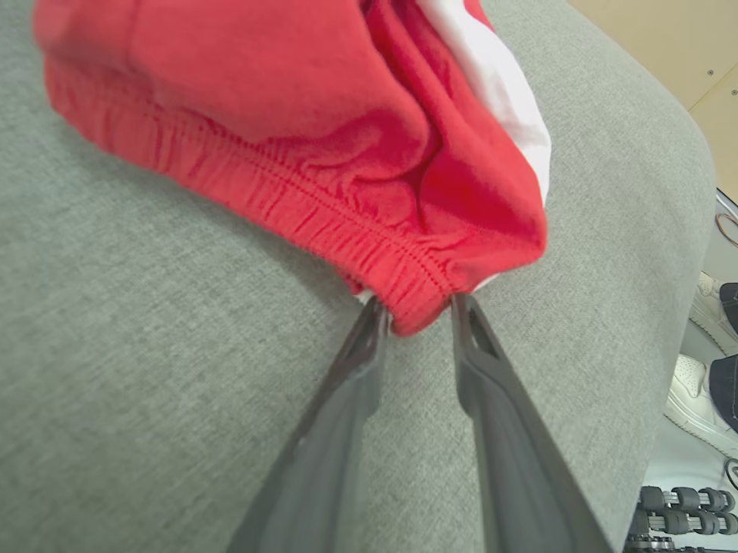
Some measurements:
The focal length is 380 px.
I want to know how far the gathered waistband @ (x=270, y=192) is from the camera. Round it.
approximately 4 inches

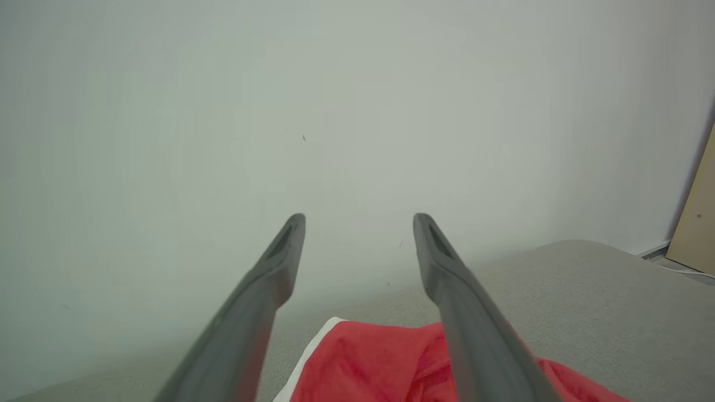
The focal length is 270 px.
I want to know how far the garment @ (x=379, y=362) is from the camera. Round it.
approximately 9 inches

